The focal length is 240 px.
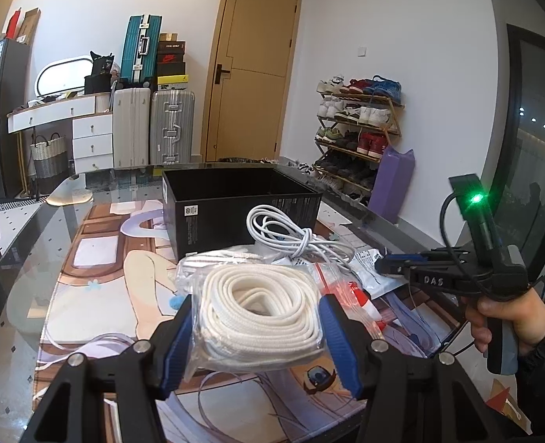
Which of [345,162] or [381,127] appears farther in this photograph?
[345,162]

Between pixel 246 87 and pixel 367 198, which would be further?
pixel 246 87

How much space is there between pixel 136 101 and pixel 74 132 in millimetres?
536

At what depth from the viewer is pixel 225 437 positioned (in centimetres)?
9.2

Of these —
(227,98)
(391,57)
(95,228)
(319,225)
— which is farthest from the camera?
(227,98)

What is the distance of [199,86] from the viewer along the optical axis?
2.12 metres

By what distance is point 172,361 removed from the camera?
0.07m

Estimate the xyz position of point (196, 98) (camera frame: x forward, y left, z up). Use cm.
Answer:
(215.5, 75.7, 127.0)

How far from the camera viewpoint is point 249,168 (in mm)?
339

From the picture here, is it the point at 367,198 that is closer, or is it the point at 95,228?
the point at 95,228

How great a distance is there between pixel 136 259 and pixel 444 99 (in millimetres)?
1697

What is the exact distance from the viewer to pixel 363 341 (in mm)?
76

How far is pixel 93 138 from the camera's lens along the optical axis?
4.410 ft

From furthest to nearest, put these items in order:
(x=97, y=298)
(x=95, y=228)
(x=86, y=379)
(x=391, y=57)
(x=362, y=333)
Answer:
(x=391, y=57)
(x=95, y=228)
(x=97, y=298)
(x=362, y=333)
(x=86, y=379)

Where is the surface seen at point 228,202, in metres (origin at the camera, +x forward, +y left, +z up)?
(0.223, 0.041, 0.018)

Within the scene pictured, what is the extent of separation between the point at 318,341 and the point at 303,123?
2486 mm

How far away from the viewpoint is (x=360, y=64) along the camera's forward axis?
5.189ft

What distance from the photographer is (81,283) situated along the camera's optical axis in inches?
6.76

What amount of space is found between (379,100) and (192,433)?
5.612ft

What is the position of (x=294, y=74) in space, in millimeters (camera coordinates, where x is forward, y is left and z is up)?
(2324, -261, 1632)

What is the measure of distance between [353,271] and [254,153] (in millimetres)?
2545

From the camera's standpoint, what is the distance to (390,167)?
1.31 meters

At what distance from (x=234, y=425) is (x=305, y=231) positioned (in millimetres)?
176
